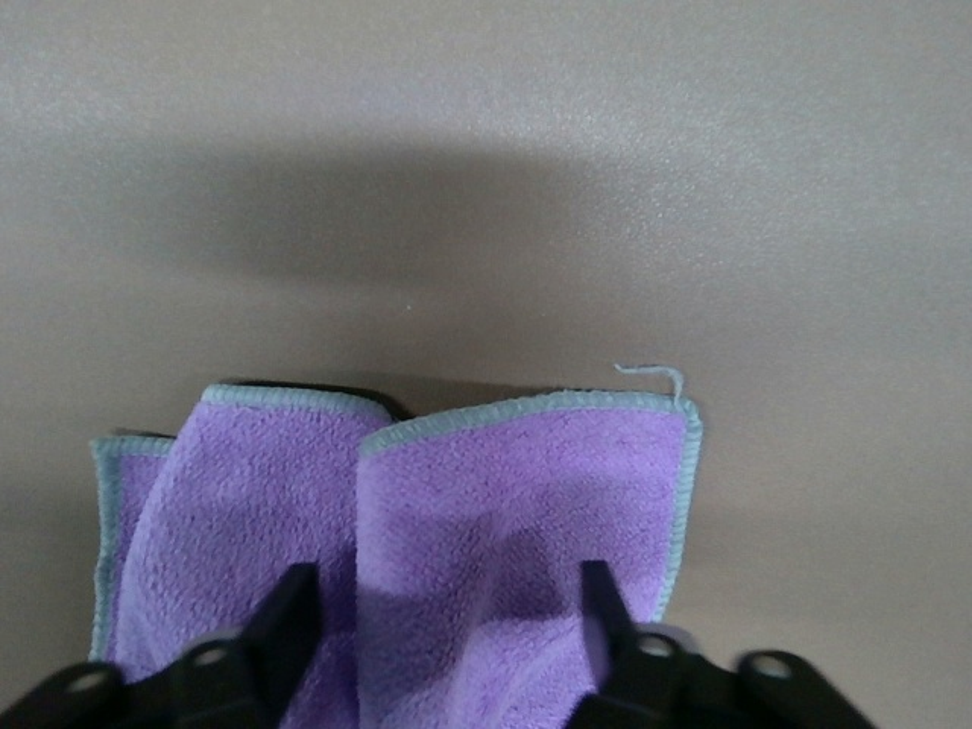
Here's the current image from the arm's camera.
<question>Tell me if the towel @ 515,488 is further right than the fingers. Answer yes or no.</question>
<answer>yes</answer>
